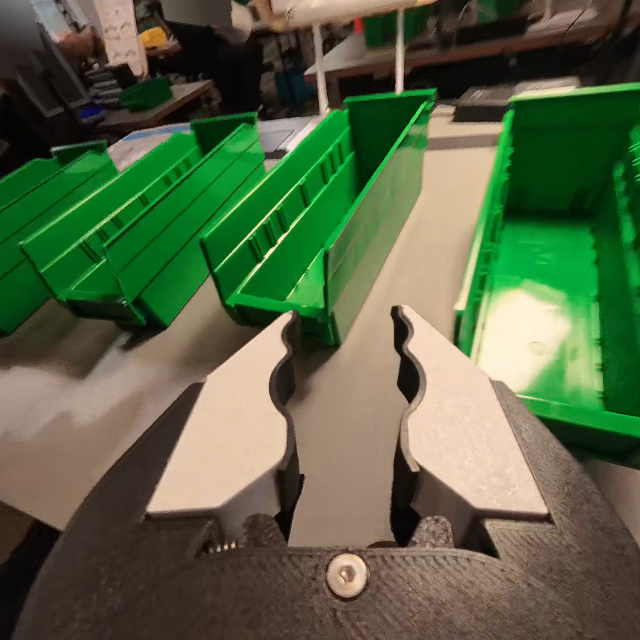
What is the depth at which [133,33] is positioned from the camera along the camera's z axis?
2565 mm

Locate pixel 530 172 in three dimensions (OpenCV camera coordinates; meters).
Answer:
(0.210, -0.144, 0.329)

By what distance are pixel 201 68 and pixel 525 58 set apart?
130.94 inches

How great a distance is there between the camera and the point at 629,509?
6.26 inches

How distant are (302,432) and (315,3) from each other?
64.9 cm

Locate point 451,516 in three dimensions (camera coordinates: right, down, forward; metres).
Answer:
(0.026, 0.038, 0.061)

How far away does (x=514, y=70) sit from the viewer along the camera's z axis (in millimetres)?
1401

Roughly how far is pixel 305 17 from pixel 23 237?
1.705 feet

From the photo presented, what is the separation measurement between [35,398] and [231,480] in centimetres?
37.0

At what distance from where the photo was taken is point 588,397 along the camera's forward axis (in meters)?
0.203

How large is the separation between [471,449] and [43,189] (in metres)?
0.560

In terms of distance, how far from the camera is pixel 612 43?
119.1 centimetres

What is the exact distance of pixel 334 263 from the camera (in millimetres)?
228

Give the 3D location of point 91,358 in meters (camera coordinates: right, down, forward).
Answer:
(-0.227, 0.042, 0.360)

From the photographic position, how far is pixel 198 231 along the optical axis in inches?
15.11

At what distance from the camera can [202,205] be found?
0.384 metres

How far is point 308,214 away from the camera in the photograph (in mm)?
362
